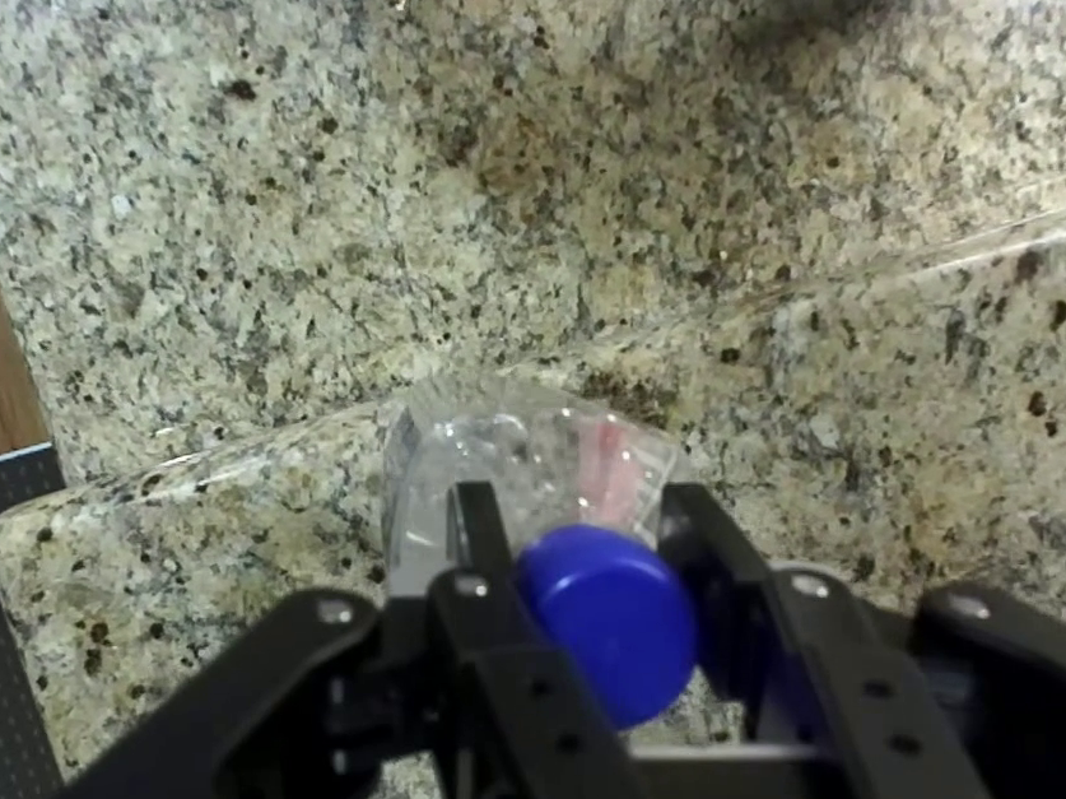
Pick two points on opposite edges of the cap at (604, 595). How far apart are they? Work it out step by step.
Actual size ≈ 3.2 cm
Edges: (554, 529), (679, 693)
Size in the image = √((679 - 554)² + (693 - 529)²) = 206 px
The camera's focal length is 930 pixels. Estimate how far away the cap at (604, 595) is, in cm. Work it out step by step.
Distance = focal length × actual size / size in the image = 930 × 3.2 / 206 = 14.4 cm
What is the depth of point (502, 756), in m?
0.089
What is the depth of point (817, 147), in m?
0.457
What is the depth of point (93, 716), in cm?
34.3
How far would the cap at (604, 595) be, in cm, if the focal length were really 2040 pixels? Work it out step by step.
Distance = focal length × actual size / size in the image = 2040 × 3.2 / 206 = 31.7 cm
